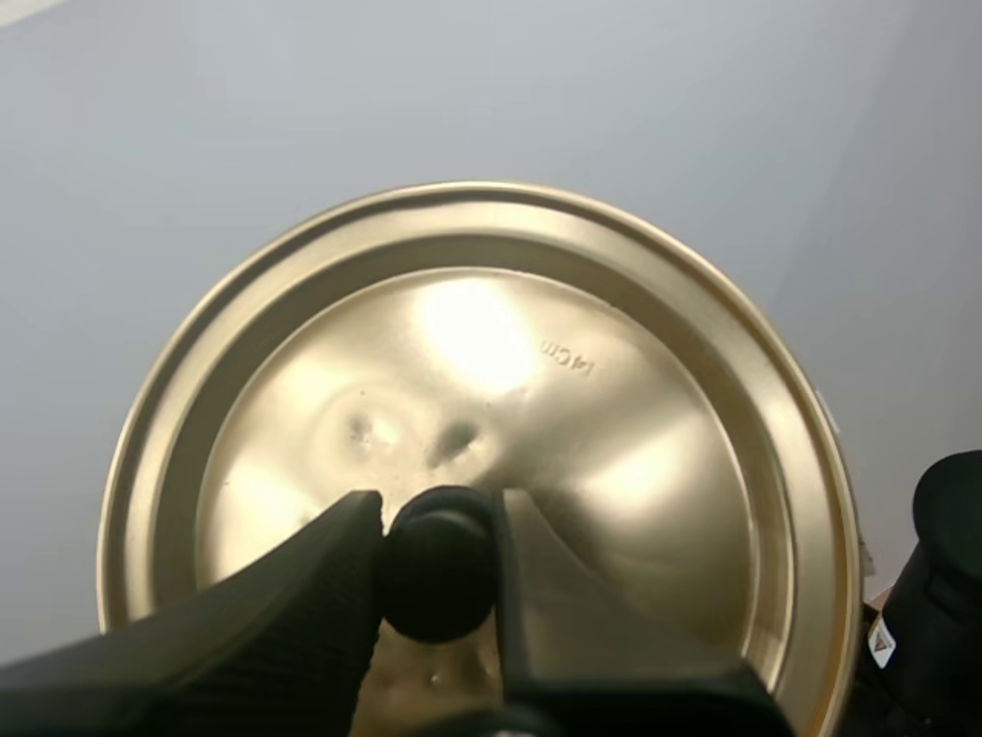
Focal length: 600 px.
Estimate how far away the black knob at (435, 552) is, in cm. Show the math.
Real size ~ 3.0 cm
Opposite edges: (435, 490), (435, 642)
Size in pixels = 642 - 490 = 152 px
Distance = focal length * real size / size in pixels = 600 * 3.0 / 152 = 11.8 cm
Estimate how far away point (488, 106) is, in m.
0.452
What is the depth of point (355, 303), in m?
0.154
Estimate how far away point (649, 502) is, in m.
0.140
